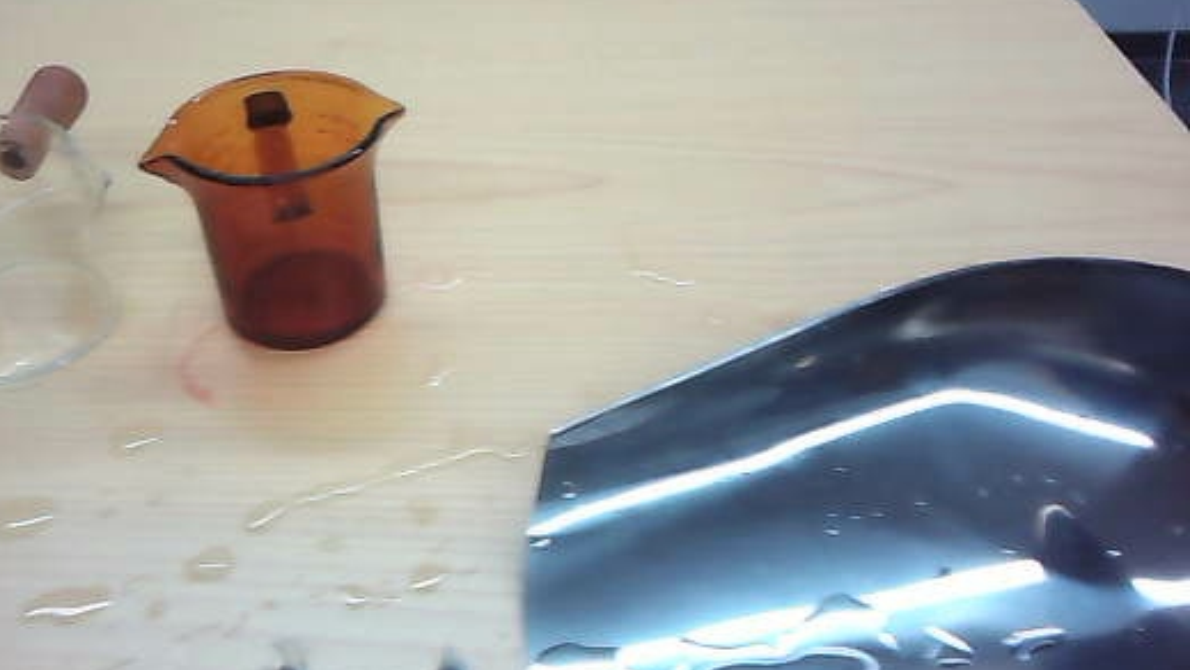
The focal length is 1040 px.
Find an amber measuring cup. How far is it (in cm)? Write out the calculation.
Pixel: (269, 152)
Edge pixels: (251, 338), (278, 71)
Apparent span = sqrt((278 - 251)**2 + (338 - 71)**2) = 268 px
True span ~ 7.8 cm
Depth = focal length * true span / apparent span = 1040 * 7.8 / 268 = 30.3 cm
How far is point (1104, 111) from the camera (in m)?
0.379
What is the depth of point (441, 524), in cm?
25.2
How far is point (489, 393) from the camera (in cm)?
28.5
